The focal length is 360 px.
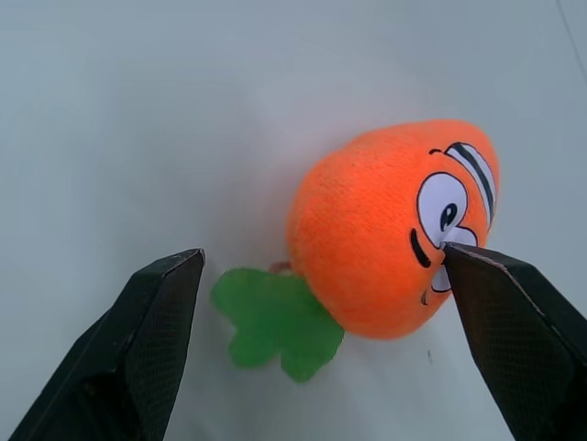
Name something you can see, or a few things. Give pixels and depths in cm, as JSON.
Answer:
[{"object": "orange carrot toy", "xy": [391, 225], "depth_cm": 9.4}]

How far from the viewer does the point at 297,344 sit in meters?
0.118

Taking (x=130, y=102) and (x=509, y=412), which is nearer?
(x=509, y=412)

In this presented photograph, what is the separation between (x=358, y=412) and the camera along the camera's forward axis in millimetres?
125

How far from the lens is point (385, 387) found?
0.423ft

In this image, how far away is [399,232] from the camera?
0.311ft

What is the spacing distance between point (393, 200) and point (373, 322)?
0.112 feet

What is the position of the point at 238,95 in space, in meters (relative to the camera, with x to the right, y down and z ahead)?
(-0.017, -0.043, 0.124)

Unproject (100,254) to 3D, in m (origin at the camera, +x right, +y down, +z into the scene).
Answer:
(-0.054, 0.010, 0.103)

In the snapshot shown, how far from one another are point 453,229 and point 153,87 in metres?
0.100

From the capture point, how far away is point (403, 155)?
102 mm

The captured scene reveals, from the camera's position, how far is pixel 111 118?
0.107 metres

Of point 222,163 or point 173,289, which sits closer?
point 173,289

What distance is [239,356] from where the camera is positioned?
10.9 cm

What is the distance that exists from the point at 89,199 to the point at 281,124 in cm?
6.7

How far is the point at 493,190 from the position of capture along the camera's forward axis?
0.389 ft

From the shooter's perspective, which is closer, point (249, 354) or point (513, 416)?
point (513, 416)
